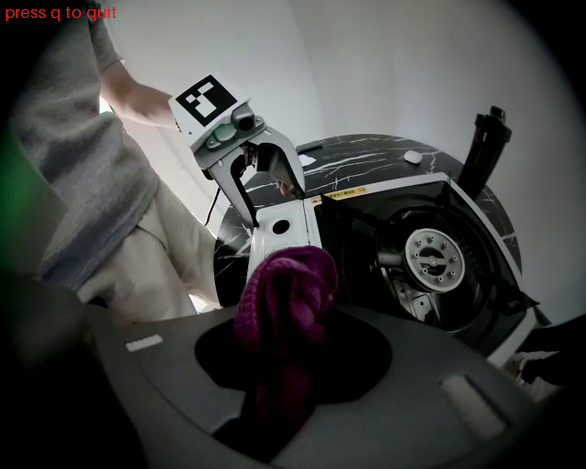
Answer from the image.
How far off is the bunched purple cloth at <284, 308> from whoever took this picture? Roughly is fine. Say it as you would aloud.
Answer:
Seventy-seven millimetres.
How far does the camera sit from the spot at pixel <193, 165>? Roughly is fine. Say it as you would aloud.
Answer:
Five hundred seven millimetres.
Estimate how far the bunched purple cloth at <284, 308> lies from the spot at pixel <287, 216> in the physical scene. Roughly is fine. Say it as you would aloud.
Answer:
One hundred twenty-four millimetres.
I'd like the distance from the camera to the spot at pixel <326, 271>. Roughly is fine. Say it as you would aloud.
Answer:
One hundred four millimetres.
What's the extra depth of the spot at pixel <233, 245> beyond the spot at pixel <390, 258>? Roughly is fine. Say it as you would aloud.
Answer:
One hundred sixty-five millimetres.
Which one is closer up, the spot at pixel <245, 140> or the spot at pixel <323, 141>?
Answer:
The spot at pixel <245, 140>.
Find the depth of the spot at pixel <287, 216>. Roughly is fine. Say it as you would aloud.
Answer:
One hundred eighty-one millimetres.
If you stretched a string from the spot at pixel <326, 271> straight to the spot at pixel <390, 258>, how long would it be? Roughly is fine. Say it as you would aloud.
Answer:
Seventy-eight millimetres.
